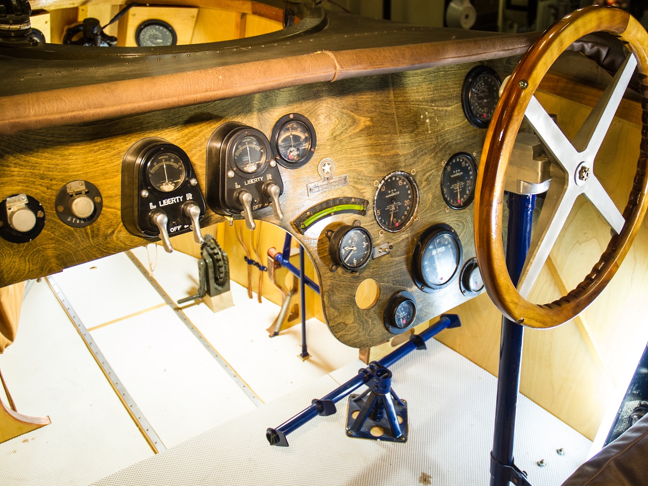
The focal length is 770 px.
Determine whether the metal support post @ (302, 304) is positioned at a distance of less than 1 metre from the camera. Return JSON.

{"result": false}

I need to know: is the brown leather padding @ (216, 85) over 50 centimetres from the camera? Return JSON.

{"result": true}

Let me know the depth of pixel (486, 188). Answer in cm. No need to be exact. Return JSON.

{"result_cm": 105}

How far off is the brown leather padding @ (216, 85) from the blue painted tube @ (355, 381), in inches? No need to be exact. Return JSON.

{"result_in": 32}

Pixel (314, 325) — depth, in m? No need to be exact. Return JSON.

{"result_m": 2.29}

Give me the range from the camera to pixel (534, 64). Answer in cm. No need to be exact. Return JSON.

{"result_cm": 103}

